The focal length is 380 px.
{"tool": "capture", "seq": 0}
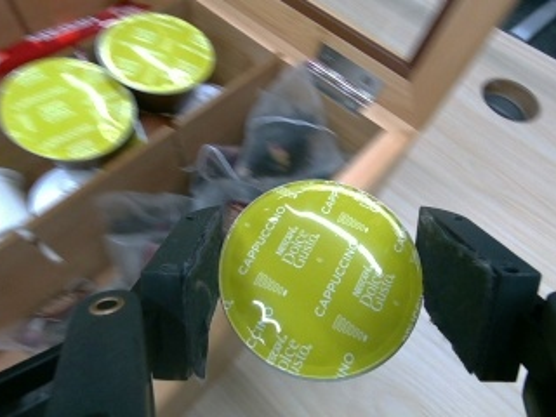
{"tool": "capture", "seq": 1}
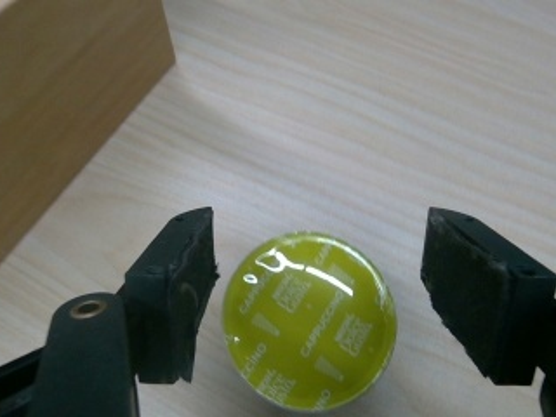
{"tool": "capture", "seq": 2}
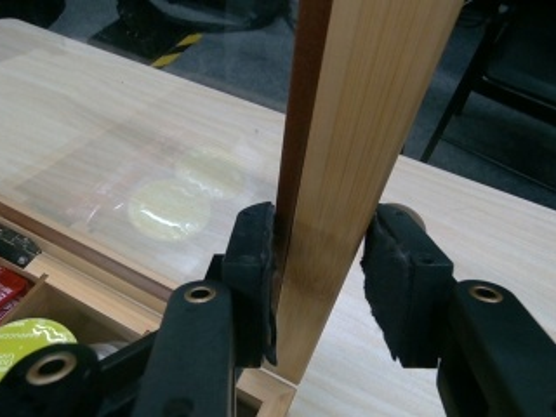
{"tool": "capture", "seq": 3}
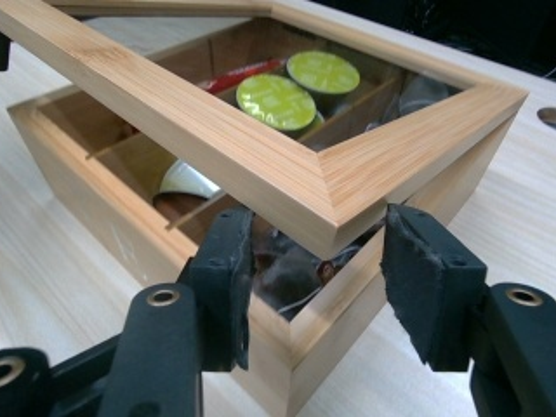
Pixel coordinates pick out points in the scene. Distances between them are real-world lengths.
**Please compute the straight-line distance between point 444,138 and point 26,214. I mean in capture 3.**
Approximately 0.274 m.

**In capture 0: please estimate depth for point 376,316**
Its depth is about 0.082 m.

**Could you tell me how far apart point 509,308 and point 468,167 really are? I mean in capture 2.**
I'd say 1.276 m.

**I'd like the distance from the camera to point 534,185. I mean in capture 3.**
Roughly 0.304 m from the viewpoint.

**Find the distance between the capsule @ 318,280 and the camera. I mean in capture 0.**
Roughly 0.083 m.

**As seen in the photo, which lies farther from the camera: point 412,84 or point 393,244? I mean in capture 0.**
Point 412,84.

